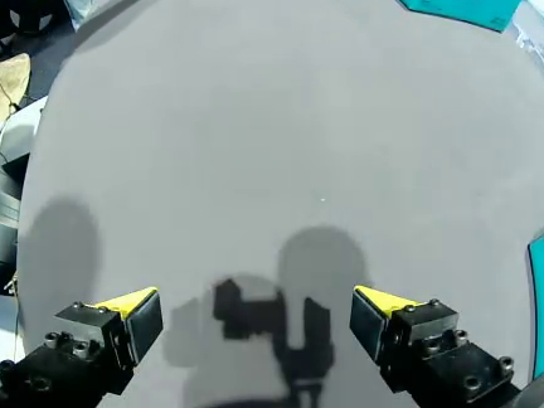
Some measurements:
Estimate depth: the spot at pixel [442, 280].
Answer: 8.0 inches
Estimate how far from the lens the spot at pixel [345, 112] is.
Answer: 10.1 inches
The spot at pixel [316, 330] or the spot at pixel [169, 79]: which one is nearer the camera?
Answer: the spot at pixel [316, 330]
